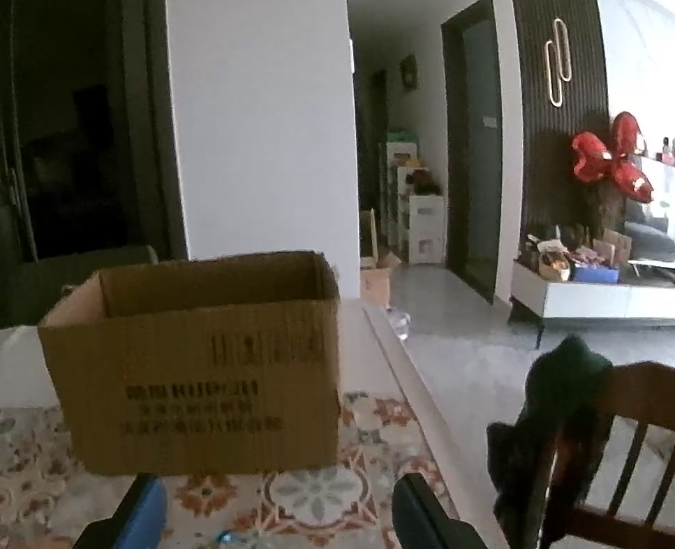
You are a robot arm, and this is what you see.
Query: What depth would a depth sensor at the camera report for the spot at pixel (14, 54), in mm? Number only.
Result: 1228
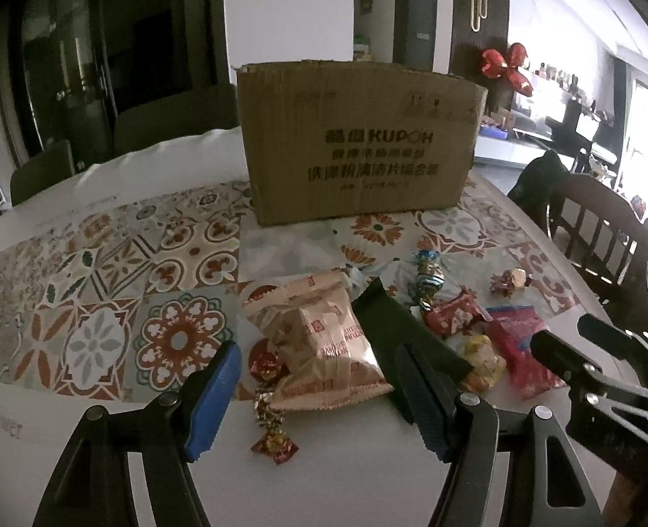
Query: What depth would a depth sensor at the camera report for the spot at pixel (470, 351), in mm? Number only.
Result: 155
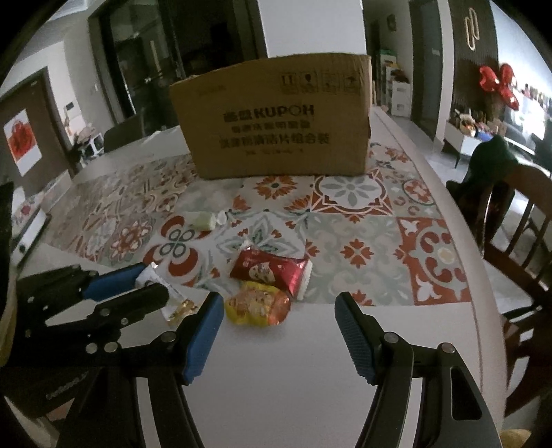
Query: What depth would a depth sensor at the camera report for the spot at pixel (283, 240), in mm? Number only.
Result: 195
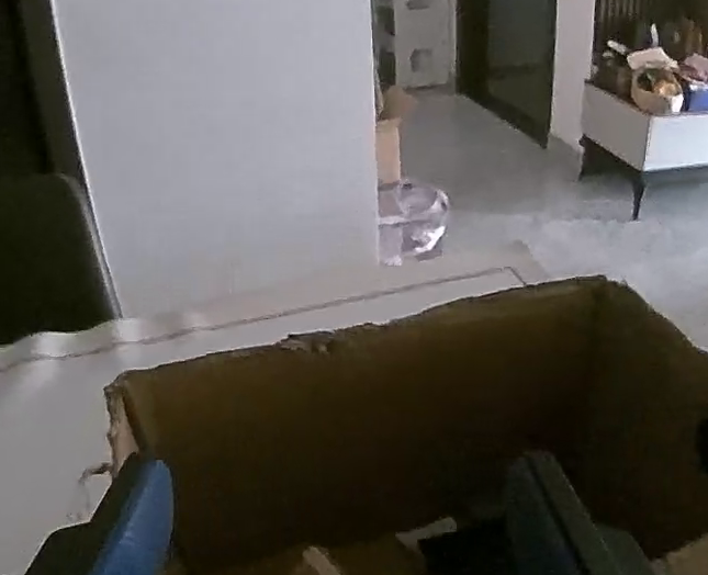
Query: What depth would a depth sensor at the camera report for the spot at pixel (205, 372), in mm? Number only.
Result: 265
